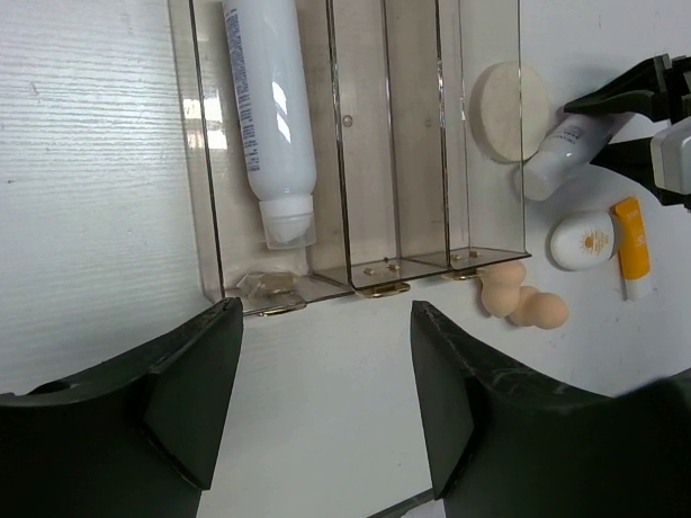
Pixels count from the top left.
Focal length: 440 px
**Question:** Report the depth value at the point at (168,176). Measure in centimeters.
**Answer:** 27.4 cm

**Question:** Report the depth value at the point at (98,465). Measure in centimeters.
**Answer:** 6.3 cm

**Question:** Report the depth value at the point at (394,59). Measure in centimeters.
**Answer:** 34.2 cm

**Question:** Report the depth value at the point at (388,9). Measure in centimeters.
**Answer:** 33.5 cm

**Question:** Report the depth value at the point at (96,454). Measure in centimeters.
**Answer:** 6.2 cm

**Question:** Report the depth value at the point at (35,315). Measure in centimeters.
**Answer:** 24.8 cm

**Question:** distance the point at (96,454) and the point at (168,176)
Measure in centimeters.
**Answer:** 23.9 cm

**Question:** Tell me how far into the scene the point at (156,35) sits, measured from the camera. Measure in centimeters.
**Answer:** 26.3 cm

